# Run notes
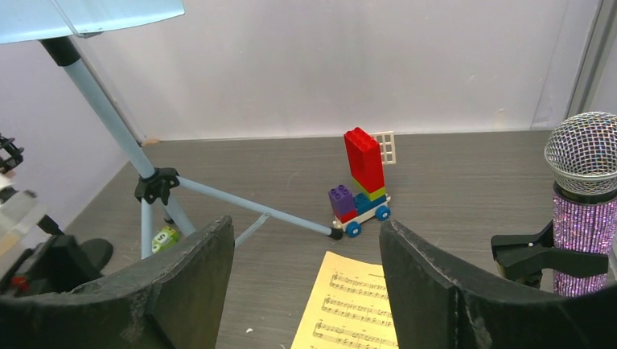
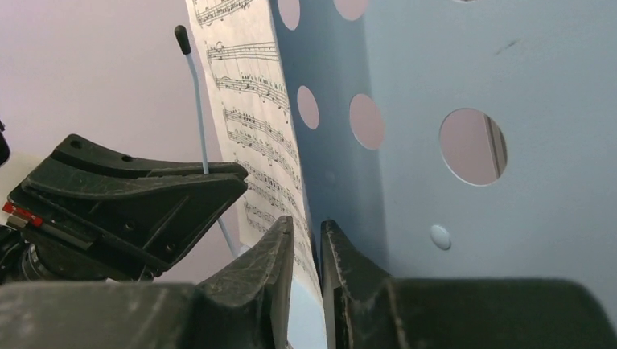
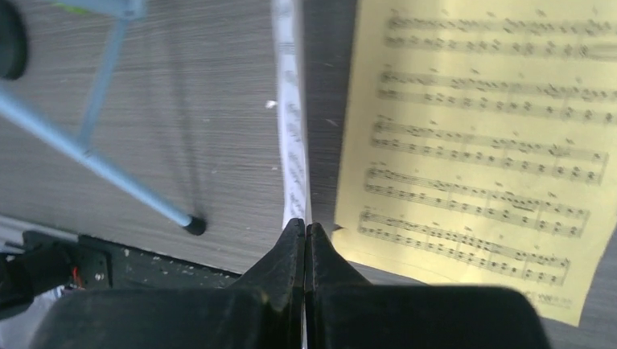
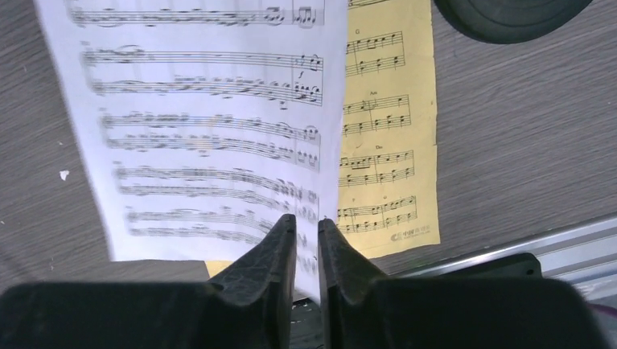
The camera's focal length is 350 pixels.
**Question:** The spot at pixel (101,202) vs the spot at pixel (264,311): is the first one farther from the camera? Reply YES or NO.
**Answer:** YES

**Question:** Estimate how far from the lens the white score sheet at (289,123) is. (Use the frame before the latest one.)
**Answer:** about 33.2 cm

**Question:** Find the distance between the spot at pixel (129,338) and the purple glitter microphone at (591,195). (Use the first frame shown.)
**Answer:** about 28.4 cm

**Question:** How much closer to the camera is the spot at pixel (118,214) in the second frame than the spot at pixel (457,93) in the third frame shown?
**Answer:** 5.4 cm

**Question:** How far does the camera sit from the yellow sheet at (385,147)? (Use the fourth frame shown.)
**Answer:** about 26.1 cm

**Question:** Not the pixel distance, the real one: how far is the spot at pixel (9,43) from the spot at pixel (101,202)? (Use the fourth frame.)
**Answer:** about 12.7 cm

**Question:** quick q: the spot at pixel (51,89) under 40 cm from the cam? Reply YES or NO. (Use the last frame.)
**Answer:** YES

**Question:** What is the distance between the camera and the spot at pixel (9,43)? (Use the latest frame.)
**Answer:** about 23.8 cm

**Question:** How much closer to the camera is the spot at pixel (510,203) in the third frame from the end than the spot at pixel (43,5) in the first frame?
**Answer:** 17.3 cm

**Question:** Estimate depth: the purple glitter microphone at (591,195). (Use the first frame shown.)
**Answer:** about 23.3 cm

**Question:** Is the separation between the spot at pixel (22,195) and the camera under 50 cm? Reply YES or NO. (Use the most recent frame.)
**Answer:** YES

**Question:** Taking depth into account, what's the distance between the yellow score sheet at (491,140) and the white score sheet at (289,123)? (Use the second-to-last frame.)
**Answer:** about 17.3 cm

